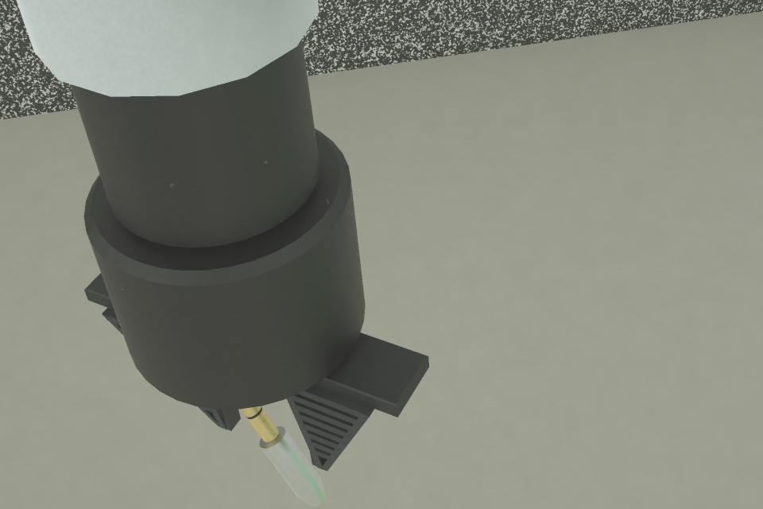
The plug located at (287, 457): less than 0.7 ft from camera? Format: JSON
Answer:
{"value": false}
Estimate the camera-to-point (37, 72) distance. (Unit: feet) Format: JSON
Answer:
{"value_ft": 7.7}
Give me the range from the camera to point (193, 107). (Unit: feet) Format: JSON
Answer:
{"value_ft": 0.8}
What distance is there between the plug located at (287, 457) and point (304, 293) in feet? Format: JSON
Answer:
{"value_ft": 0.4}
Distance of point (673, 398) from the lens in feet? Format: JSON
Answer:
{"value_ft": 5.6}
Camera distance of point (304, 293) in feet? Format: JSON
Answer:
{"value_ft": 0.9}
